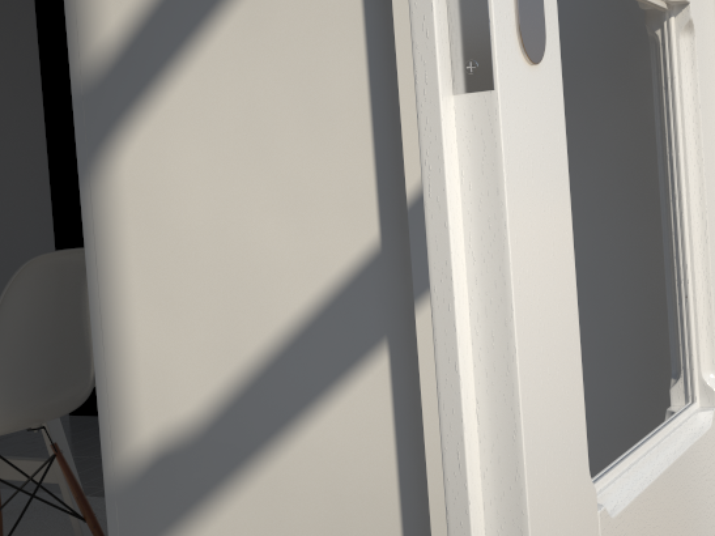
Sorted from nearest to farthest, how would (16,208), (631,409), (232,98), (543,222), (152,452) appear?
(543,222) < (631,409) < (232,98) < (152,452) < (16,208)

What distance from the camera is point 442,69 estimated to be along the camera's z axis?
576mm

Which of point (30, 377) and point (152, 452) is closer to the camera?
point (152, 452)

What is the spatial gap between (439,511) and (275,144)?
0.48 metres

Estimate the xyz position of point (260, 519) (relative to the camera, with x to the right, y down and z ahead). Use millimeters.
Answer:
(-123, 318, 1464)

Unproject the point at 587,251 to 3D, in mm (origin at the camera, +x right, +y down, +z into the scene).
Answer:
(234, -17, 1194)

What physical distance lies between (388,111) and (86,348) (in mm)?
1483

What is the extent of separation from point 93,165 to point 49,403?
3.62 feet

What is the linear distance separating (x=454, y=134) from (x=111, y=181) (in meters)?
1.02

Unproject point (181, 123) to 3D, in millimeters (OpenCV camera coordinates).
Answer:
(-226, -185, 1472)

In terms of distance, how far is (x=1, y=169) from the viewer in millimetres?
5527

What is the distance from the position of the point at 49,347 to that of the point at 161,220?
1092 millimetres

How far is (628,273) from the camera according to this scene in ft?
3.86

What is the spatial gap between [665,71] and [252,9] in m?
0.60

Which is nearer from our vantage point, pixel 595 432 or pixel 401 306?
pixel 595 432

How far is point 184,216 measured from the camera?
1482 mm

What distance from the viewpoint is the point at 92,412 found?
5115 mm

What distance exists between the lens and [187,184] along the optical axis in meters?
1.48

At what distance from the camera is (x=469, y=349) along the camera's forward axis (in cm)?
59

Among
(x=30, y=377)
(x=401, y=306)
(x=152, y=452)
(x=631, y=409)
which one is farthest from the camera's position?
(x=30, y=377)

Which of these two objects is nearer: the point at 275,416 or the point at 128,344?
the point at 275,416

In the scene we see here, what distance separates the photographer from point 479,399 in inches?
23.4

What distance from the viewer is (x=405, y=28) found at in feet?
4.16
